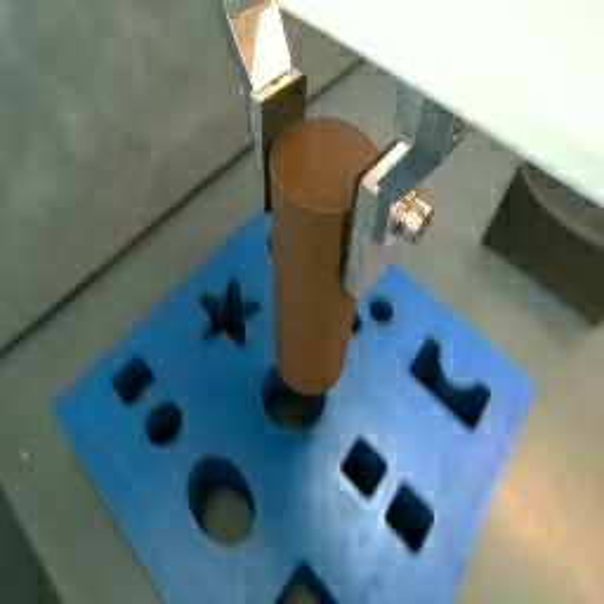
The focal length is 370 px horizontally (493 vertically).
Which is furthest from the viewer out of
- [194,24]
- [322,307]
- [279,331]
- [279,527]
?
[194,24]

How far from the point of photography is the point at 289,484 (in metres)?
0.215

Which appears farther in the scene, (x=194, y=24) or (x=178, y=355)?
(x=194, y=24)

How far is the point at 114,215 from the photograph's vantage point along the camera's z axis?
1.130 ft

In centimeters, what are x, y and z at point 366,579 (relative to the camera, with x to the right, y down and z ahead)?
(3.8, 11.0, 19.5)

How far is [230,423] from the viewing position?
230 mm

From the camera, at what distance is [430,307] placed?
278mm

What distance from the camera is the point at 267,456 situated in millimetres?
222

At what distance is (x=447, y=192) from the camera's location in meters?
0.418

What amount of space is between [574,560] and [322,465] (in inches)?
7.31

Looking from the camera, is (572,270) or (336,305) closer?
(336,305)

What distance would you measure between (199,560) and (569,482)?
0.268 meters

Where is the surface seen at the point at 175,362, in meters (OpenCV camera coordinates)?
(-0.080, 0.029, 0.247)

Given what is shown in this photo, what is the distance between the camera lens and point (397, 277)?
0.290m

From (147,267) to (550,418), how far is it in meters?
0.363

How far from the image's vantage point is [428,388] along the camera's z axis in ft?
0.911

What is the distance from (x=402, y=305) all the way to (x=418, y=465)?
3.58 inches

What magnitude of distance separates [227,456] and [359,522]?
0.082 meters

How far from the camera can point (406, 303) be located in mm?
279

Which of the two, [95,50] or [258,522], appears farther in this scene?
[95,50]

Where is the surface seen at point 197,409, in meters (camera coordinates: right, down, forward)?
(-0.062, 0.050, 0.233)

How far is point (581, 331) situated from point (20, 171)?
1.639ft

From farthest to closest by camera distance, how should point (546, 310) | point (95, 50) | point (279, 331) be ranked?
point (546, 310), point (95, 50), point (279, 331)
